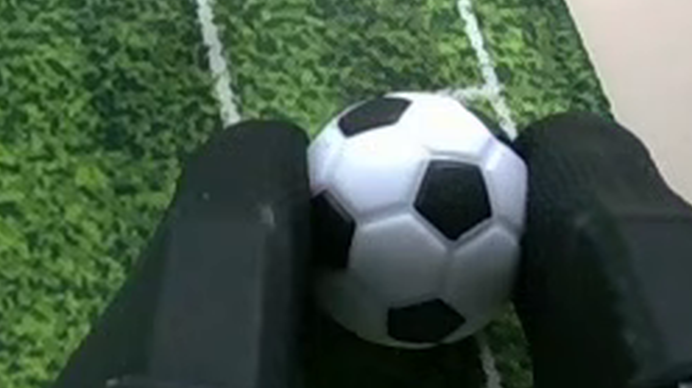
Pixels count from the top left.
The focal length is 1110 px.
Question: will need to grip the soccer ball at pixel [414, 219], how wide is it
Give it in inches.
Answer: Approx. 0.6 in

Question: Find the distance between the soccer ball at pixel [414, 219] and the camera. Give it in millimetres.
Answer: Approx. 84 mm

